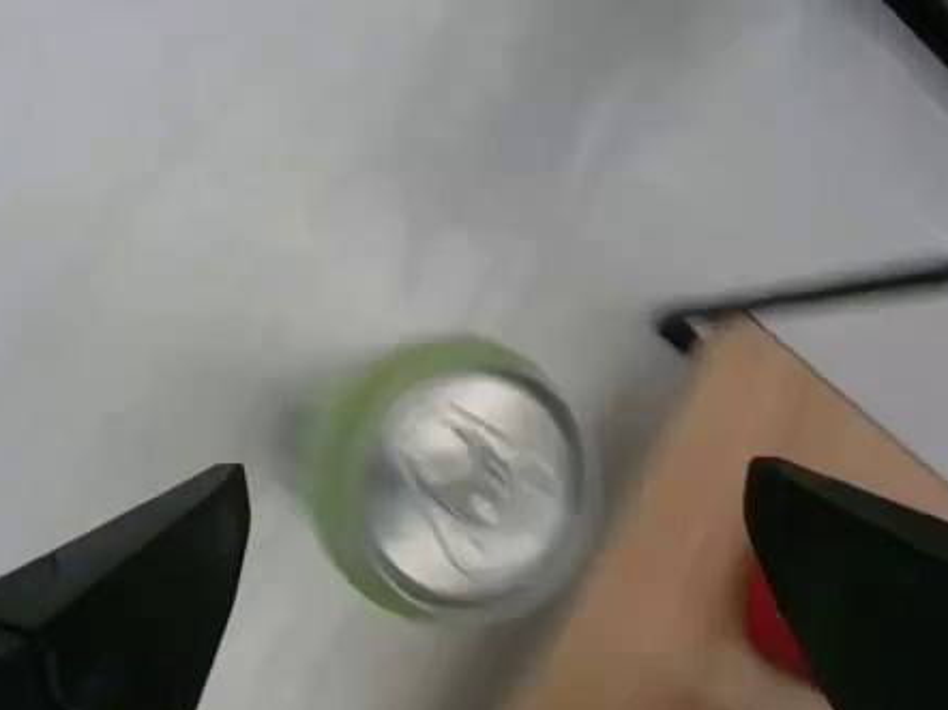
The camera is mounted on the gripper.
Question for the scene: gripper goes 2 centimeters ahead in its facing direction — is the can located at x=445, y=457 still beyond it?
Yep.
